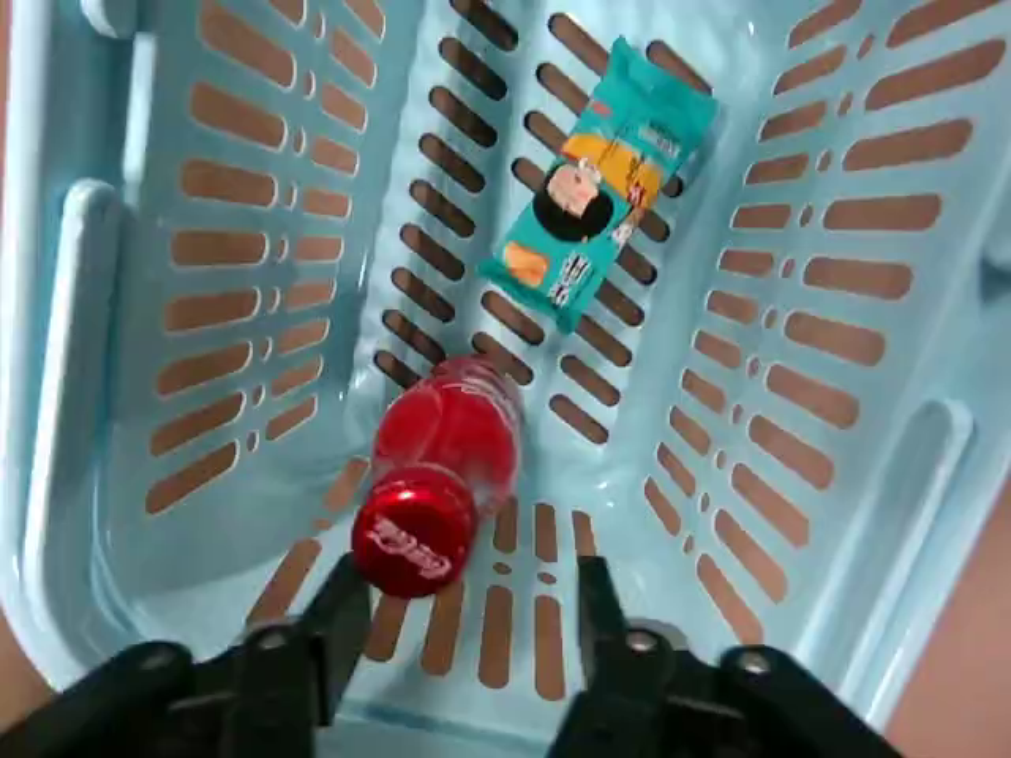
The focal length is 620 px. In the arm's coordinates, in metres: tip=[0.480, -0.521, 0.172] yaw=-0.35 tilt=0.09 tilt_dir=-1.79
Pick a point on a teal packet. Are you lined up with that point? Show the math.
Teal packet: pixel (640, 125)
Spot straight below the gripper: (482, 520)
Offset right in the image ≈ 0.065 m
Offset up in the image ≈ 0.135 m
Image right, in the arm's axes = (cos(yaw), sin(yaw)) = (cos(-0.35), sin(-0.35)) = (0.939, -0.343)
Image up, in the arm's axes = (-sin(yaw), cos(yaw)) = (0.343, 0.939)
Move = offset right * image right + offset up * image up = 0.065 * (0.939, -0.343) + 0.135 * (0.343, 0.939) = (0.107, 0.104) m
Goal = tip + move = (0.480, -0.521) + (0.107, 0.104) = (0.587, -0.417) m
Length of the move = sqrt(0.107^2 + 0.104^2) = 0.149 m
Lined up (within 0.02 m)? 0.149 >= 0.02, so no
